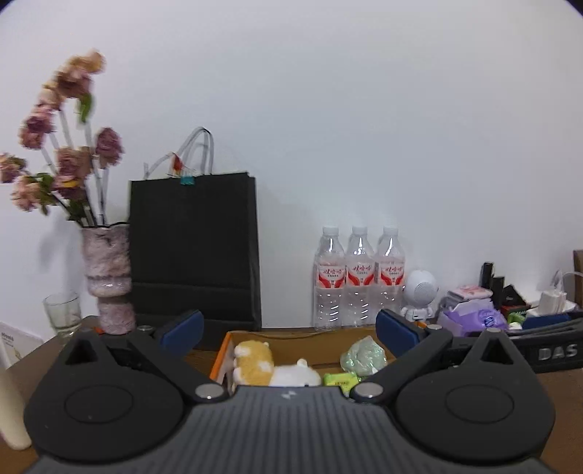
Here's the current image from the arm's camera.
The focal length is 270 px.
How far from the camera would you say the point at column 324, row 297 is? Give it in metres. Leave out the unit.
0.54
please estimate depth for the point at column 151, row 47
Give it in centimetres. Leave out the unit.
50
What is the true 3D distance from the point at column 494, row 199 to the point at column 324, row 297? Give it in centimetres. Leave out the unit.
51
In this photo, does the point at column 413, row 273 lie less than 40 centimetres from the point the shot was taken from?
no
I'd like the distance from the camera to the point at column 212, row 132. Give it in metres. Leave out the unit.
0.54
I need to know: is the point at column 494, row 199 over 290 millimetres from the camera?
yes
